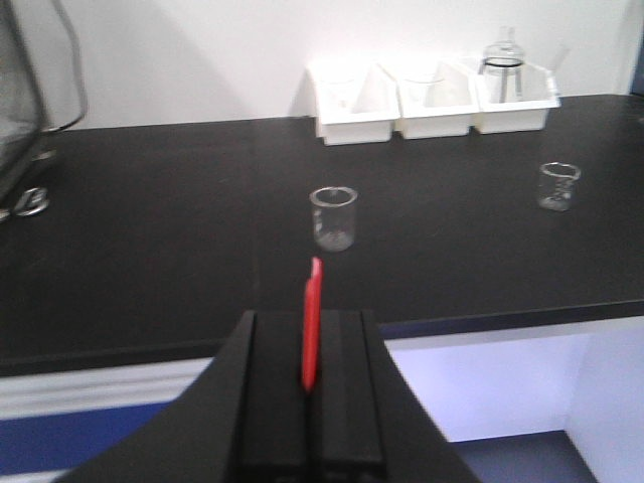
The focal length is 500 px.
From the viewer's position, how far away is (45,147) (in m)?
1.00

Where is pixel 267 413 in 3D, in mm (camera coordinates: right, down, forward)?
(-7, 34, 86)

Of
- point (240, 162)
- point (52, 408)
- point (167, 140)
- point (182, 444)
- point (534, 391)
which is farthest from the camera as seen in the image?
point (534, 391)

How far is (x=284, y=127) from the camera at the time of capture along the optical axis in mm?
1096

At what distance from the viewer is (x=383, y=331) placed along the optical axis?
20.84 inches

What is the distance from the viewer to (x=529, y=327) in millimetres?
545

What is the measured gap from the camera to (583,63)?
119.1 centimetres

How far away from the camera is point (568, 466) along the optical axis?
1.21 meters

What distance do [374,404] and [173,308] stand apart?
1.679 feet

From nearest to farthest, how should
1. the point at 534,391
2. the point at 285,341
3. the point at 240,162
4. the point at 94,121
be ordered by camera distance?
the point at 285,341 → the point at 240,162 → the point at 94,121 → the point at 534,391

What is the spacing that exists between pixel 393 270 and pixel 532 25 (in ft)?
2.72

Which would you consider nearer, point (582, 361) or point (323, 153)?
point (323, 153)

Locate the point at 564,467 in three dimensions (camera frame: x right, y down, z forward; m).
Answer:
(0.613, 0.603, 1.206)

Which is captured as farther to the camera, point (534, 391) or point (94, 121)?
point (534, 391)

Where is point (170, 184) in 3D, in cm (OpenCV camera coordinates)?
(-23.9, -5.8, 85.2)

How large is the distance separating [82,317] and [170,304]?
0.10 m

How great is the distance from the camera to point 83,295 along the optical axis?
59.1cm

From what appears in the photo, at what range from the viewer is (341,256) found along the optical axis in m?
0.64

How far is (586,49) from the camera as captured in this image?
1.18 metres

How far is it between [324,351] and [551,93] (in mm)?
1041

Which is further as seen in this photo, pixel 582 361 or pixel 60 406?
pixel 582 361

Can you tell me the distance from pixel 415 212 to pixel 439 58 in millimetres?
562

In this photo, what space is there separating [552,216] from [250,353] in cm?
70.8
